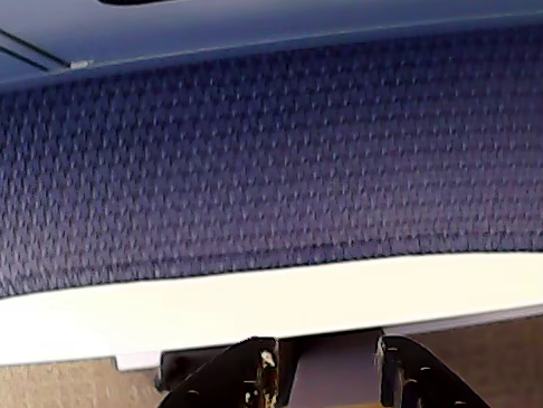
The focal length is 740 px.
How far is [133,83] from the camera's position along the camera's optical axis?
0.254 metres

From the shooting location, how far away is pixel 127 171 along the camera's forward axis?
0.257 meters

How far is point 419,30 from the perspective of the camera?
0.807 feet

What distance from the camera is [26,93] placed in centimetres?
25.7

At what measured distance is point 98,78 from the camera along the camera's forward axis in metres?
0.255

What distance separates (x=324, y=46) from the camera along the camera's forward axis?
24.9 cm

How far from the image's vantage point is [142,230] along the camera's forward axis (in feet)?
0.851

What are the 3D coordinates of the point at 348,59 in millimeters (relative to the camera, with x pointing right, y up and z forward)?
(26, 49, 248)

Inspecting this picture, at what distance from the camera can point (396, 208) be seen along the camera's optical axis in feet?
0.820

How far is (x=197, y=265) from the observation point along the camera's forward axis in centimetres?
25.9

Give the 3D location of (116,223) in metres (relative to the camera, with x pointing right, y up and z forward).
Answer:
(-0.055, -0.007, 0.260)
